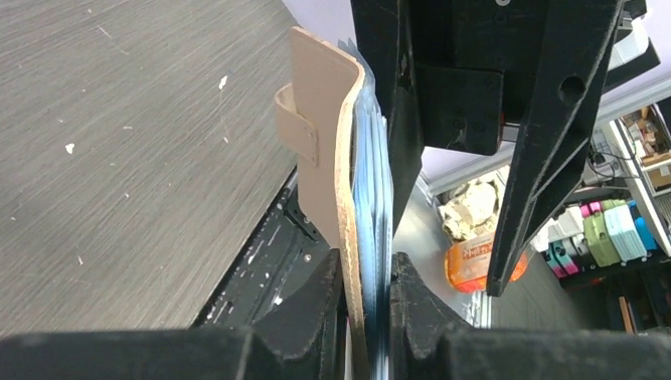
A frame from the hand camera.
In terms of distance from the camera, does the point at x=513, y=13 exceed the point at x=666, y=231? no
How far does the point at x=120, y=260 lie from the point of view of this shot? Tell me briefly. Looks like 409 millimeters.
Estimate the camera's range to the point at x=6, y=137. Tell me briefly. Maybe 381 millimeters.
Report the point-to-point distance between the point at x=127, y=261 and the point at x=650, y=92. Answer in a sentence. It's about 834 millimeters.
Work out how far the point at x=6, y=137 is from the point at x=513, y=13. Answer in a sentence. It comes to 404 millimeters.
